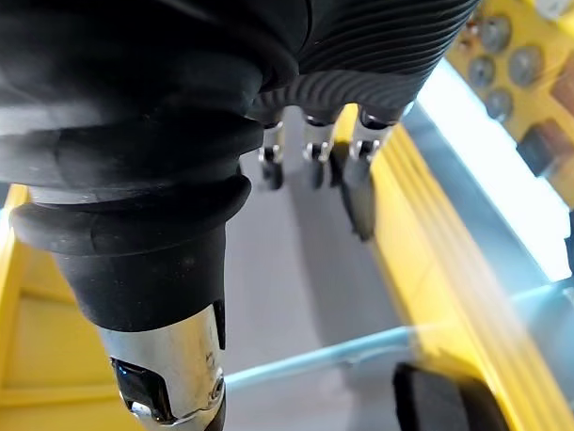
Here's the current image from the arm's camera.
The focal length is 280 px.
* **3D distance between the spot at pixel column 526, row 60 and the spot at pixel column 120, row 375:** 35 inches.
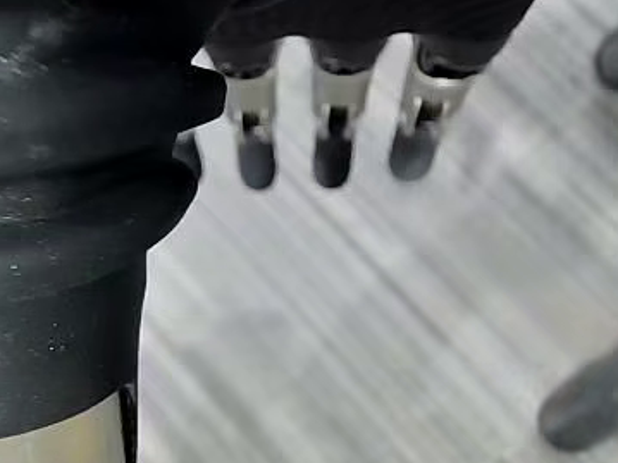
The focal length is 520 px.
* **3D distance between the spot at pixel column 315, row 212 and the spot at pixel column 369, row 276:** 4 inches.
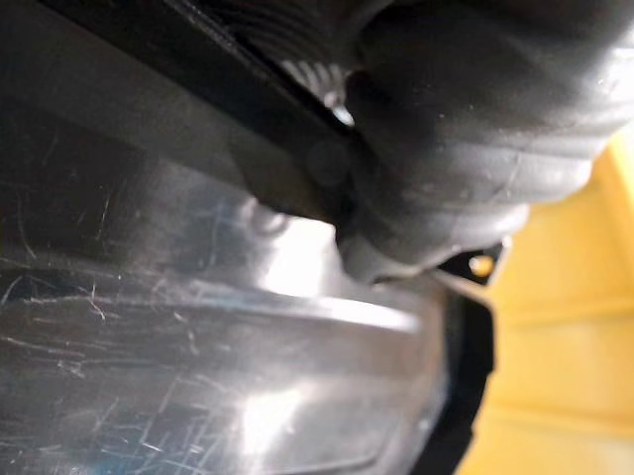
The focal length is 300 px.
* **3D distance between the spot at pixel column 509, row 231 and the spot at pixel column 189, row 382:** 5 inches.
